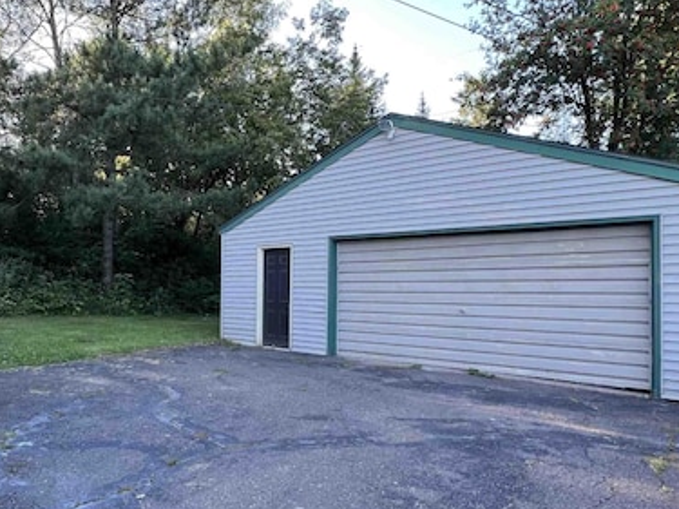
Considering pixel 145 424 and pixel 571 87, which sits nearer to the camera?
pixel 145 424

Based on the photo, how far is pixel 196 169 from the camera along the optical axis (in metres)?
15.2

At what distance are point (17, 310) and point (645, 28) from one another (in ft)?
50.3

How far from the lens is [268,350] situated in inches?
345

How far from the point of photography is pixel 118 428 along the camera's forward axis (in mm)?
3971

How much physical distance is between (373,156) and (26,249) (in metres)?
11.1

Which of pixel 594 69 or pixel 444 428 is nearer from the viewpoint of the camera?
pixel 444 428

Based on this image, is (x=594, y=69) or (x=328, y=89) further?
(x=328, y=89)

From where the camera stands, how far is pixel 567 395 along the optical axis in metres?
5.82

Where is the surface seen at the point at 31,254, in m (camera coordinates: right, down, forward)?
(-8.66, 0.00, 13.71)

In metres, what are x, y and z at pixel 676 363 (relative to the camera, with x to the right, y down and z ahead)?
(3.43, 1.15, 5.80)

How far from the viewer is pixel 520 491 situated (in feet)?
10.0

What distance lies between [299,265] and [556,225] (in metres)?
3.99

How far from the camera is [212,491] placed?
2851mm

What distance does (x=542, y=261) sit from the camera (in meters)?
6.80

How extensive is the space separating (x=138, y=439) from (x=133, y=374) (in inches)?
104

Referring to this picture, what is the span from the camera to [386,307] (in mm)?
7978

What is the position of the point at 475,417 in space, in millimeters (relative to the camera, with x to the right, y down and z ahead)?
(1172, 1458, 4712)

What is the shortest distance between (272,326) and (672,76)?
1006cm

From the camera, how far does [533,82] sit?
13572 mm

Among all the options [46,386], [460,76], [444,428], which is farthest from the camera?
[460,76]

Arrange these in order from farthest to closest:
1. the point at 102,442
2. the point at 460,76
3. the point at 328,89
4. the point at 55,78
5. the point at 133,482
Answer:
the point at 328,89, the point at 460,76, the point at 55,78, the point at 102,442, the point at 133,482

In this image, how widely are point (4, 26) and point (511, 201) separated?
17.2 meters
